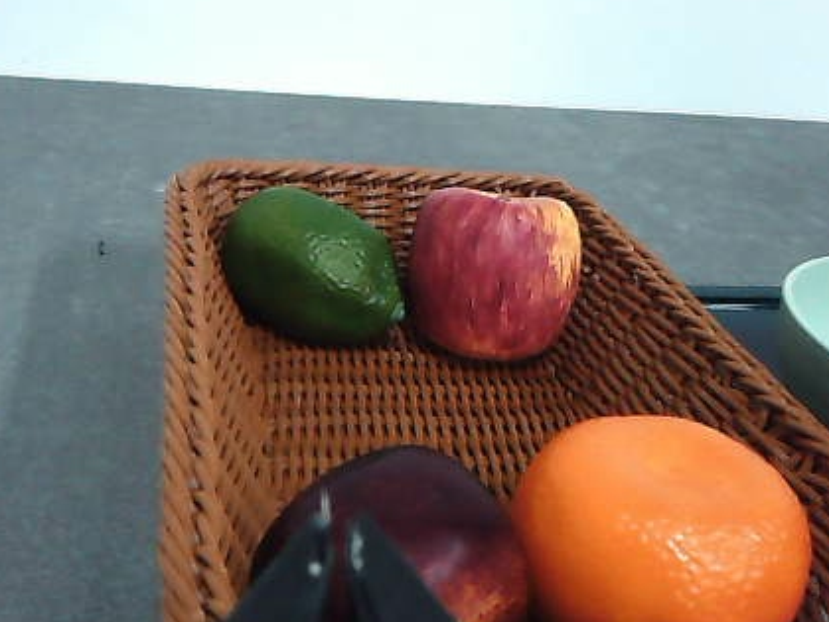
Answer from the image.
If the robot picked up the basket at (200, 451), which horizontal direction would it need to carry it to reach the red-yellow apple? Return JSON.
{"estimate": "right"}

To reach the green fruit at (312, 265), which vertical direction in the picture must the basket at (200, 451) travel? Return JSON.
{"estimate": "up"}

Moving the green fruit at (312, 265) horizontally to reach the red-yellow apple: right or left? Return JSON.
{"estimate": "right"}

